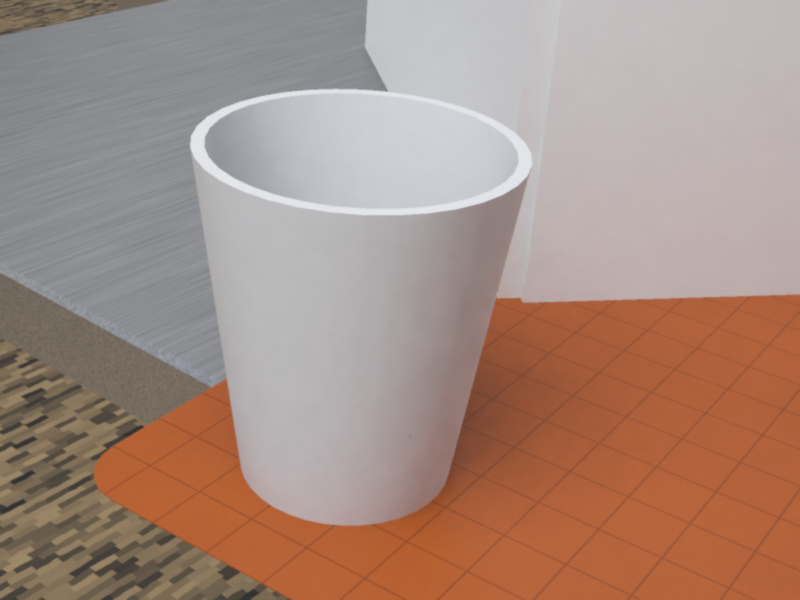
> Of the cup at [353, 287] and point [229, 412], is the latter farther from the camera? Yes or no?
Yes.
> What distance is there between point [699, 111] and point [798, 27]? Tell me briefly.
About 0.038 m.
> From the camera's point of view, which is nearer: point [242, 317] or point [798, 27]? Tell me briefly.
point [242, 317]
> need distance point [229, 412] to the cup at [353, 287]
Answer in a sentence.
I'd say 0.094 m.
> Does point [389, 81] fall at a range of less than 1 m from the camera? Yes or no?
Yes.
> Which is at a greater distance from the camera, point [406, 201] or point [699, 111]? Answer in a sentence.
I'd go with point [699, 111].
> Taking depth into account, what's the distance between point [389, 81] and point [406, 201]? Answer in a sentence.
That's roughly 0.271 m.
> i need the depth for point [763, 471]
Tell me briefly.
Estimated at 0.329 m.
